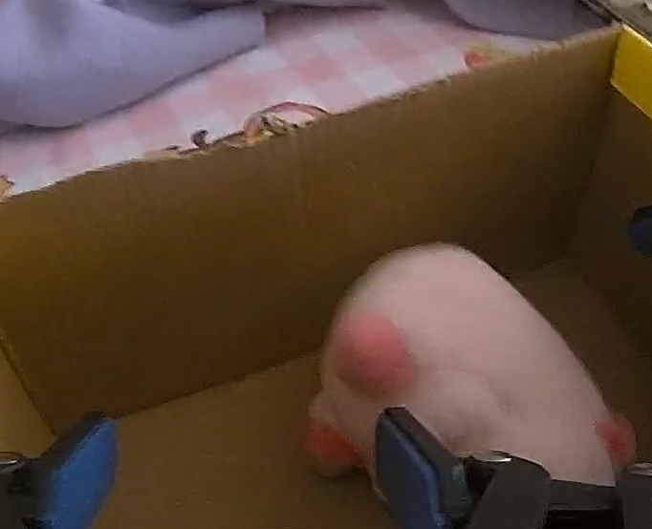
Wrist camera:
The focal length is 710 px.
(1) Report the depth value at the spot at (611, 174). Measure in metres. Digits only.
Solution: 0.262
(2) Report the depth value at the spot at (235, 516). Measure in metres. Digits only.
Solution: 0.241
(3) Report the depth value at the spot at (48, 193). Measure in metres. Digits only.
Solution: 0.182
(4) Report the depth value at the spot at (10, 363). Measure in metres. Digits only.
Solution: 0.217
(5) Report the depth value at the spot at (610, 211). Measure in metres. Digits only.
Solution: 0.271
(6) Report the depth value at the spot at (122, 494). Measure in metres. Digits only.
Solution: 0.245
